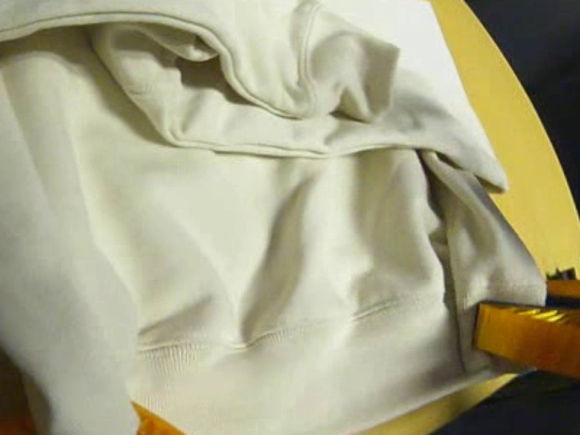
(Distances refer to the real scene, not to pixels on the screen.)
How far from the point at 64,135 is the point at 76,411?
0.371 feet

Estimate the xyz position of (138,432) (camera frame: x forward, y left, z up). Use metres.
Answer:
(0.109, 0.036, -0.067)

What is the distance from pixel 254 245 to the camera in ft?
0.662

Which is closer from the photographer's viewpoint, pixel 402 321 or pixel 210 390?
pixel 210 390

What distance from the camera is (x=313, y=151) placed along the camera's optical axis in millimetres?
235

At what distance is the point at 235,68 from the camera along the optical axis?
19.3 centimetres

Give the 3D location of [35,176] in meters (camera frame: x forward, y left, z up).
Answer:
(0.134, 0.082, 0.016)

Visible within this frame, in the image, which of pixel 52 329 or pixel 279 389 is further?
pixel 279 389

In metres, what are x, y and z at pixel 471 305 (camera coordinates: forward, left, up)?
(0.248, -0.108, -0.054)

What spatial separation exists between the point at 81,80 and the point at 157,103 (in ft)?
0.112

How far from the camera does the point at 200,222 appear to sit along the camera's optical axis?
0.185 metres

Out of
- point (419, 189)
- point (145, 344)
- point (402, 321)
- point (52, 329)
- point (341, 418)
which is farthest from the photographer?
point (419, 189)

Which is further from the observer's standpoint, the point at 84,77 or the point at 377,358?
the point at 377,358

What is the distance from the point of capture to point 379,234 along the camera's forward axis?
24.3 cm

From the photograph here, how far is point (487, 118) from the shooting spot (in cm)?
43.8

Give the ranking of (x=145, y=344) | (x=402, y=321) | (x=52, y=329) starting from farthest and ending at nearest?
1. (x=402, y=321)
2. (x=145, y=344)
3. (x=52, y=329)

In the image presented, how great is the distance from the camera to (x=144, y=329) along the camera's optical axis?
0.156 m

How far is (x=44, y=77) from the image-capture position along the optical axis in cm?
15.5

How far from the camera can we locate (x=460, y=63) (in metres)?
0.468

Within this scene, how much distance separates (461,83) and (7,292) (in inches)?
17.79

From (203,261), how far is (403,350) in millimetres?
115

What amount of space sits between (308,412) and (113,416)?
3.76 inches
